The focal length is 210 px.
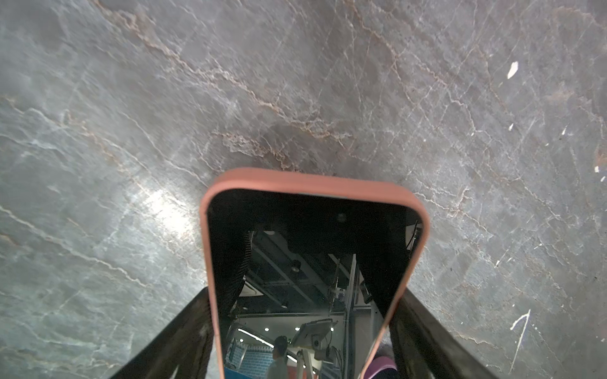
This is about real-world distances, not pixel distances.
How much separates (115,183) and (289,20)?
0.347ft

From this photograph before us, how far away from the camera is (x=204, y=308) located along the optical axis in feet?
0.26

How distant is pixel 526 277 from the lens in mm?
184

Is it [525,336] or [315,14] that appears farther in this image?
[525,336]

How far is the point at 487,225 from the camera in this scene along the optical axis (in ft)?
0.52

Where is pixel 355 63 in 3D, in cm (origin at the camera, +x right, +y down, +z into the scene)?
(2.7, -5.6, 11.0)

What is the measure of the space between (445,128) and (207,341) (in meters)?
0.16

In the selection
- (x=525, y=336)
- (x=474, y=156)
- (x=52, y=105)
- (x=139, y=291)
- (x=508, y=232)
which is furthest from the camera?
(x=525, y=336)

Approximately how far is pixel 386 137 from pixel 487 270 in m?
0.14

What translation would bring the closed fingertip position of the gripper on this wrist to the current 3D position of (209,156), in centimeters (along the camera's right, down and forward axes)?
(-4.4, -6.2, 0.8)

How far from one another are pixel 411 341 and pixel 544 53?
19.0 cm

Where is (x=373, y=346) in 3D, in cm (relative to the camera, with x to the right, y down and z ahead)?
(2.2, 4.9, 6.7)

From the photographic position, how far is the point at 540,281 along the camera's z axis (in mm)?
189

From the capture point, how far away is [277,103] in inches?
4.14

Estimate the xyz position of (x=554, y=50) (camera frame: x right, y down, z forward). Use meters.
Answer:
(0.167, -0.080, 0.140)

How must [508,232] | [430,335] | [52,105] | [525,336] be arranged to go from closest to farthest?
1. [430,335]
2. [52,105]
3. [508,232]
4. [525,336]

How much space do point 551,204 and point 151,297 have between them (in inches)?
11.35

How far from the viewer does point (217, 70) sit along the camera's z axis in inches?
3.79

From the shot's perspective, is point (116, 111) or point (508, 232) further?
point (508, 232)

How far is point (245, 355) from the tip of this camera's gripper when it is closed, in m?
0.04

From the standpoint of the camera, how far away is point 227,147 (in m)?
0.10

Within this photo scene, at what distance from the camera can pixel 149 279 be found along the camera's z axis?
10.8 centimetres

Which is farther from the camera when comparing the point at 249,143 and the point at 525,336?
the point at 525,336

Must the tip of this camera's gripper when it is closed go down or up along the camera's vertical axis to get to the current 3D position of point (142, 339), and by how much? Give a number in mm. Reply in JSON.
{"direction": "down", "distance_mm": 29}

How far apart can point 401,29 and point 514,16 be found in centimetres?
7.9

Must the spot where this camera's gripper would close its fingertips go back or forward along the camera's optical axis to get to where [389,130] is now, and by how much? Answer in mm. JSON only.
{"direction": "forward", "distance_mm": 29}

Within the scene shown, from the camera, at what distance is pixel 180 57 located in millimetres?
92
